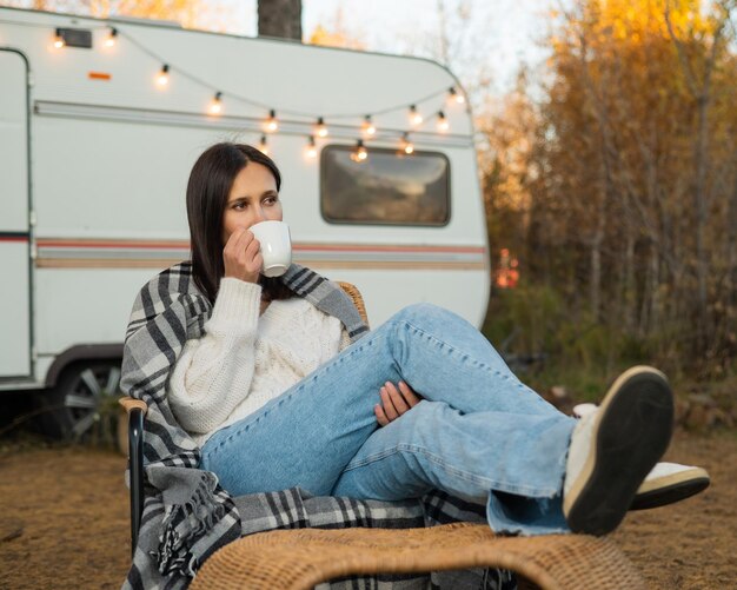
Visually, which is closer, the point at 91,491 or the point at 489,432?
the point at 489,432

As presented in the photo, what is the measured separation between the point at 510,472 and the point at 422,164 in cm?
471

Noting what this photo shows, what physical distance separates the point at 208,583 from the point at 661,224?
6.41m

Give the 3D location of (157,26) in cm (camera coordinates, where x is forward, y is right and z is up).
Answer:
(546, -122, 155)

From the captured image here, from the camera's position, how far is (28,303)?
201 inches

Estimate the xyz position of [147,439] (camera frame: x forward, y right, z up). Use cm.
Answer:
(208, -49, -32)

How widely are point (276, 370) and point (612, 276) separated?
276 inches

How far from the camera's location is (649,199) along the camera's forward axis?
24.3 feet

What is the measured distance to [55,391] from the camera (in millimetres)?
5422

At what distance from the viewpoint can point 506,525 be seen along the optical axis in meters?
1.66

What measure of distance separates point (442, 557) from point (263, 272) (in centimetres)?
106

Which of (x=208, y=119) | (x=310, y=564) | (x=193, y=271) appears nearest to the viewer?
(x=310, y=564)

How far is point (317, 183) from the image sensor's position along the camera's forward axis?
5.84 m

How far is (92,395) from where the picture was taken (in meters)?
5.52

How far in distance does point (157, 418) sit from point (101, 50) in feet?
12.4

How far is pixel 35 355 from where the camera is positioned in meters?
5.15

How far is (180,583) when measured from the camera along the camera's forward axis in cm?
184

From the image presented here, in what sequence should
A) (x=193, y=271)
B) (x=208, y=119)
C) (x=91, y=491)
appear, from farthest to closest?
(x=208, y=119), (x=91, y=491), (x=193, y=271)

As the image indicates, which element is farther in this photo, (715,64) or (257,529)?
(715,64)

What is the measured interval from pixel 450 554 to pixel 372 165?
4.66m

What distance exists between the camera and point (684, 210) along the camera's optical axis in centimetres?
782

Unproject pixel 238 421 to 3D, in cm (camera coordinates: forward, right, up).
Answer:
(217, -30, -29)

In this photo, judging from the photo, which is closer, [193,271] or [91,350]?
[193,271]
